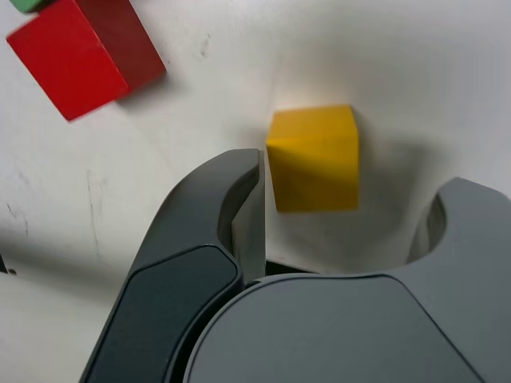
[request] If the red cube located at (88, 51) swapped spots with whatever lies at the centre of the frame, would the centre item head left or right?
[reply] left
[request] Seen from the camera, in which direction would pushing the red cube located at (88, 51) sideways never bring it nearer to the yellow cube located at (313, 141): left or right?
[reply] left
